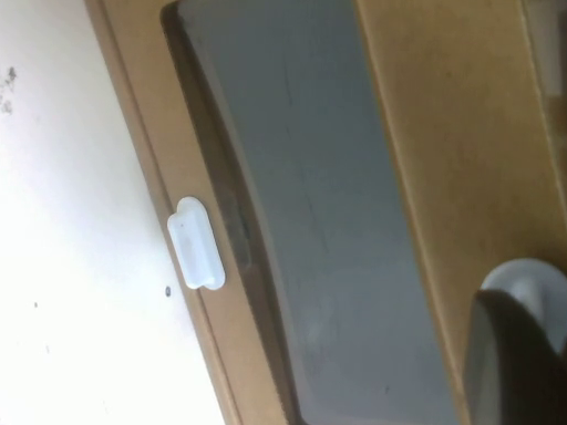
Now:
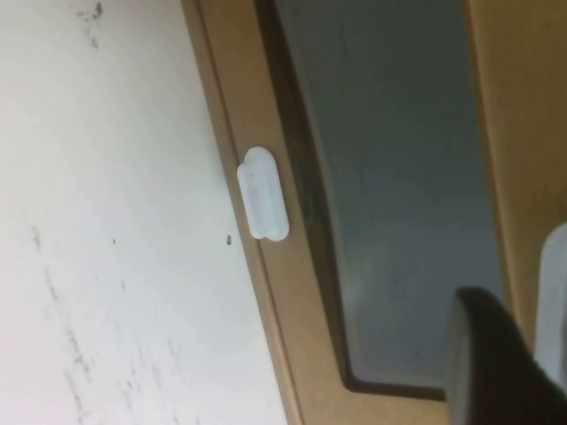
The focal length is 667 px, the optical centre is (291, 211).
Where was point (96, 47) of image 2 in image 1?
[10, 111]
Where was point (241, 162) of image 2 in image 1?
[174, 212]
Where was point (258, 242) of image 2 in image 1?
[198, 292]
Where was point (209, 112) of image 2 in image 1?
[140, 164]
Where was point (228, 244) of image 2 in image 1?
[167, 295]
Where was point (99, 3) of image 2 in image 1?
[11, 69]
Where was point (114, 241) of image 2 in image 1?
[37, 305]
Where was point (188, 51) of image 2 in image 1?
[114, 106]
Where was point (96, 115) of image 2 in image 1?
[13, 179]
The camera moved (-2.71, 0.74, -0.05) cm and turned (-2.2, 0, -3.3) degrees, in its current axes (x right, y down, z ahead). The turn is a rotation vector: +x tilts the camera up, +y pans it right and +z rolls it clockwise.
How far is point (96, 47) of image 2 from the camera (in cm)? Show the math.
In image 1: (10, 111)
Lens distortion: small
Without the rotation = (10, 111) rotated by (2.2, 0, 3.3) degrees = (15, 68)
Disparity in x = 15 - 96 = -81 px
Pixels from centre = 15 - 291 = -276 px
Depth = (focal length · move right - pixels from centre · move ahead) / disparity = (667 · (-2.71) - (-276) · (-0.05)) / (-81) = (-1807.57 - 13.8) / (-81) = -1821.37 / (-81) = 22.5 cm
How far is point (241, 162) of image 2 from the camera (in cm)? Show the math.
In image 1: (174, 212)
Lens distortion: small
Without the rotation = (174, 212) rotated by (2.2, 0, 3.3) degrees = (175, 180)
Disparity in x = 175 - 241 = -66 px
Pixels from centre = 175 - 291 = -116 px
Depth = (focal length · move right - pixels from centre · move ahead) / disparity = (667 · (-2.71) - (-116) · (-0.05)) / (-66) = (-1807.57 - 5.8) / (-66) = -1813.37 / (-66) = 27.5 cm
